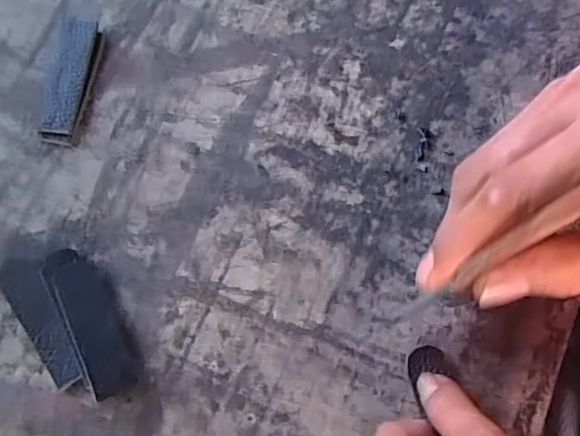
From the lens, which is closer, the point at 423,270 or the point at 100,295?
the point at 423,270

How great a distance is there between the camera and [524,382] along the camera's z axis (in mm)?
237

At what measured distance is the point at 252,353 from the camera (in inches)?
9.28

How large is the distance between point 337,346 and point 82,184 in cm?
13.7

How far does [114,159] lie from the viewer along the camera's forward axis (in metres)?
0.260

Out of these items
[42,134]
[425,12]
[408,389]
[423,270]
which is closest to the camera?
[423,270]

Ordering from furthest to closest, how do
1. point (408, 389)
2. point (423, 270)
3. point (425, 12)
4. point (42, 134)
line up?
point (425, 12) > point (42, 134) > point (408, 389) > point (423, 270)

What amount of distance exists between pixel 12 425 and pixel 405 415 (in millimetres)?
161

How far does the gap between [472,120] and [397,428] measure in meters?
0.149

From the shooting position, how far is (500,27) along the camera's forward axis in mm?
286

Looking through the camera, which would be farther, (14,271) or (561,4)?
(561,4)

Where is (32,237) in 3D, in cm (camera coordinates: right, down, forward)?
(-11.4, 0.9, 24.7)

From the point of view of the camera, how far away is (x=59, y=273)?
0.774 feet

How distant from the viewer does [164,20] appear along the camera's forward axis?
0.282 metres

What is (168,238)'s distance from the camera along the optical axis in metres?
0.249

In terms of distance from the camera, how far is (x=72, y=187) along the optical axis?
0.837 ft

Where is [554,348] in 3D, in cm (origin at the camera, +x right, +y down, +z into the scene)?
(11.4, 5.6, 24.0)

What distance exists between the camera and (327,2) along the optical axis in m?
0.287

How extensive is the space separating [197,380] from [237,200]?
8.1cm

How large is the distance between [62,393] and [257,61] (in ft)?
0.576

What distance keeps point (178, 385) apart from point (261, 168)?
0.102 metres

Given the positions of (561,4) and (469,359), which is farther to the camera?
(561,4)

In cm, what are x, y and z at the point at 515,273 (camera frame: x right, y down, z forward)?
(7.6, 1.9, 18.7)
